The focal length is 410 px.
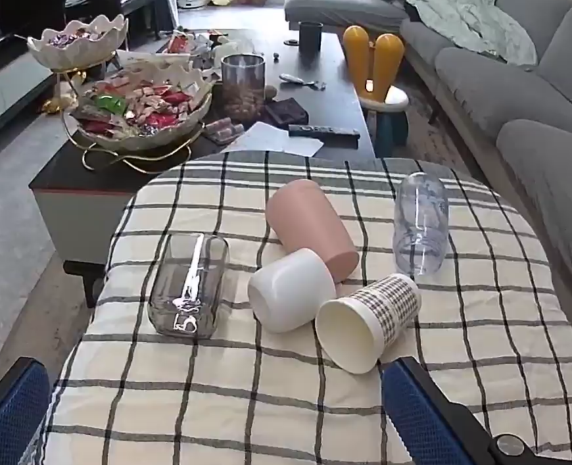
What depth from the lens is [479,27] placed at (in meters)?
1.75

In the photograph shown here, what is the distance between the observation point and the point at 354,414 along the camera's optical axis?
32.6cm

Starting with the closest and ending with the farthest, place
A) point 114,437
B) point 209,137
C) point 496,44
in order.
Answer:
point 114,437
point 209,137
point 496,44

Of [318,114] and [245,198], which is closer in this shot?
[245,198]

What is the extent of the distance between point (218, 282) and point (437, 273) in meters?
0.26

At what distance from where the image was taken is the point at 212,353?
1.185ft

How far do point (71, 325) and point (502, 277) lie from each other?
0.94 metres

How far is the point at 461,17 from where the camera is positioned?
185.3 centimetres

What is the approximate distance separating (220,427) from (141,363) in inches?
3.87

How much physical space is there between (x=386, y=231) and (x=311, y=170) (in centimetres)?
15.5

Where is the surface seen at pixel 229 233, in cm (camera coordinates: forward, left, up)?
(48.5, 6.8, -0.2)

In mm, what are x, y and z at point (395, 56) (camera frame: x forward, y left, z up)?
(1264, -394, 598)

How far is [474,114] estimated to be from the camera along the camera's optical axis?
128.3cm

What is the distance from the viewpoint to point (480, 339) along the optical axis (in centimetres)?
39.3

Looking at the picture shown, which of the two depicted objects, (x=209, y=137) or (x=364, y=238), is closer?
(x=364, y=238)

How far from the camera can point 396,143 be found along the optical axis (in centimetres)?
165.2

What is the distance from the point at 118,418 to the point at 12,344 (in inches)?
30.61

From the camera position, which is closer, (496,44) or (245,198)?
(245,198)

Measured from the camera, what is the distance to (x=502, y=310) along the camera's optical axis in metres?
0.42

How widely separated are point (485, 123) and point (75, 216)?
49.11 inches

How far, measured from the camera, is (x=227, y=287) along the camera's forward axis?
421 mm

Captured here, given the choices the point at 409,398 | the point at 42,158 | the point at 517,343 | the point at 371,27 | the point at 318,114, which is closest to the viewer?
the point at 409,398

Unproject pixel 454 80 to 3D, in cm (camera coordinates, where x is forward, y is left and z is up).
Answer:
(144.8, -69.7, 60.1)
